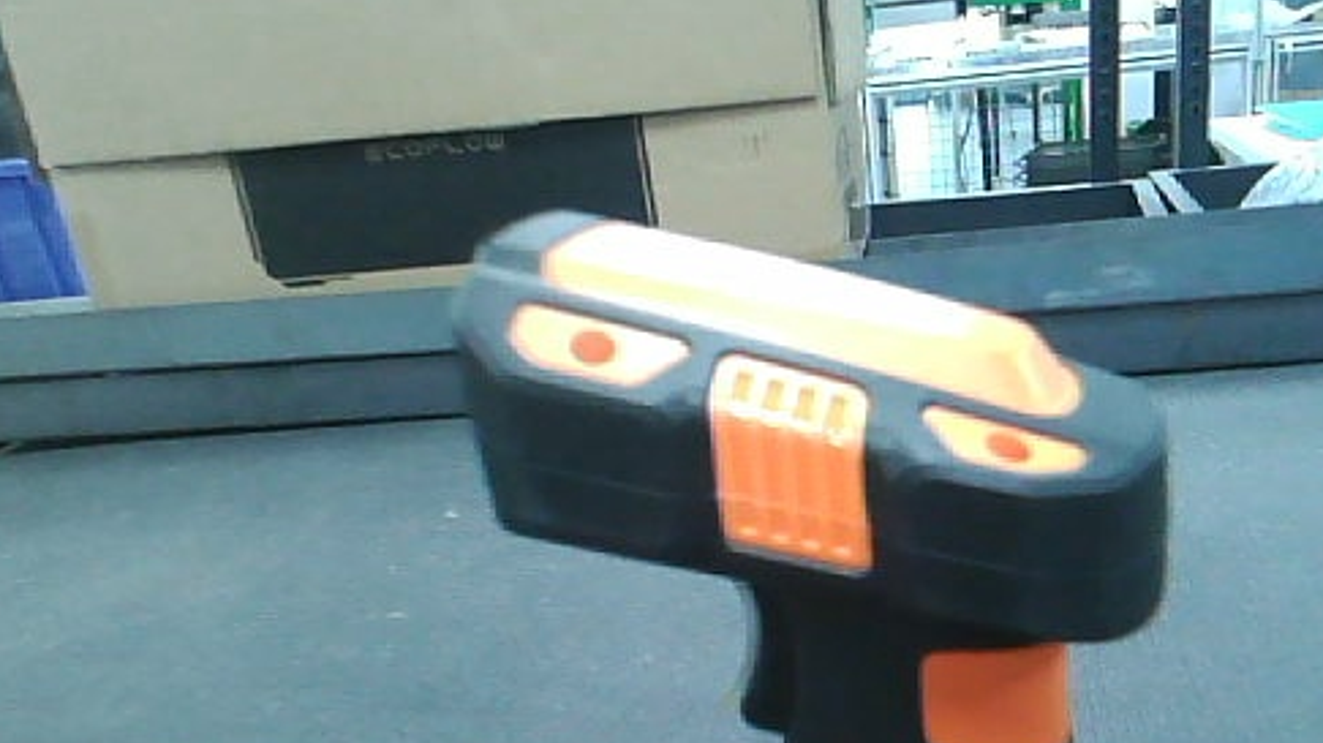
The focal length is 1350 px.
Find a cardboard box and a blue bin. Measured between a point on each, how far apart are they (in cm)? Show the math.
Cardboard box: at (151, 55), depth ≈ 78.3 cm
Blue bin: at (23, 254), depth ≈ 155.1 cm
Offset in the image plane ≈ 54.4 cm
Depth offset = 155.1 − 78.3 = 76.8 cm
Total distance = √(offset in the image plane² + depth offset²) = √(54.4² + 76.8²) = 94.1 cm
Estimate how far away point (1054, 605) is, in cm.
18.7
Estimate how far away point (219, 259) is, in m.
0.836
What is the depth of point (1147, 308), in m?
0.766
